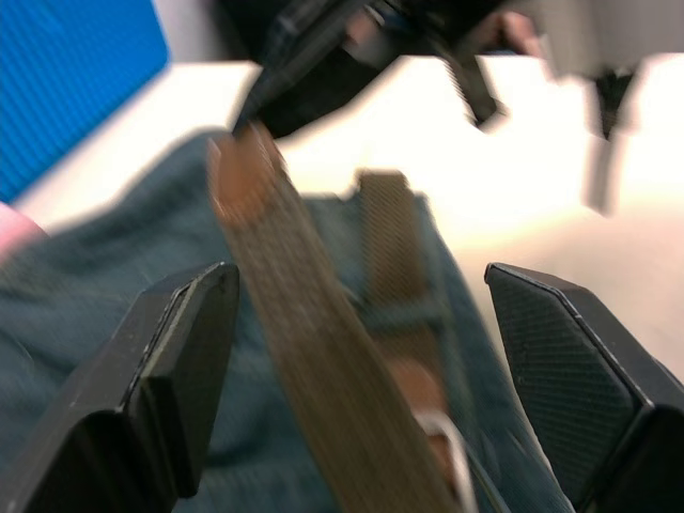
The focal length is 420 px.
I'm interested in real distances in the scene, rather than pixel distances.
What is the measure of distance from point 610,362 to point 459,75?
122 mm

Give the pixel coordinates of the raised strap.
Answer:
(305,354)

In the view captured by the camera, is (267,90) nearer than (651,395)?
No

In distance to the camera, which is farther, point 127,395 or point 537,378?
point 537,378

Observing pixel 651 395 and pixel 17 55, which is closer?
pixel 651 395

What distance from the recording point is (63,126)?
0.452 meters

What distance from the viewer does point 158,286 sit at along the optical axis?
0.075 meters

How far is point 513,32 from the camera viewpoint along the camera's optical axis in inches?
5.69

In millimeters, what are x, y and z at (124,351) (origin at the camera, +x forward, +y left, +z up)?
(60, 31, -14)

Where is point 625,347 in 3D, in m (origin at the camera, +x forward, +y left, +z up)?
(0.062, -0.042, -0.014)

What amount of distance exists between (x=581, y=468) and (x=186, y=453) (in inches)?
2.40

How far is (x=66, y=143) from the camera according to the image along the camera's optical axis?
459mm

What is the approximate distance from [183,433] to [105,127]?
546mm

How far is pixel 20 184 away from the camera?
41.4 centimetres

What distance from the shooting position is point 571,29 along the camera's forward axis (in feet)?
0.369

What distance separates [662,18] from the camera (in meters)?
0.103

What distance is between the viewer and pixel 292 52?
5.44 inches
